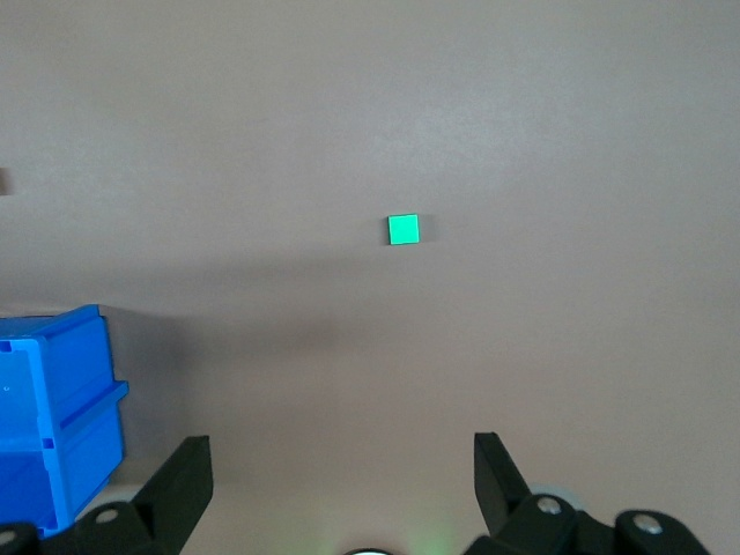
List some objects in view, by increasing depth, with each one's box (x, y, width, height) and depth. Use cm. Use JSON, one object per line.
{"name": "blue plastic bin", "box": [0, 305, 128, 231], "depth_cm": 51.6}
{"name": "green cube", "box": [388, 214, 32, 31], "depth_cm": 56.5}

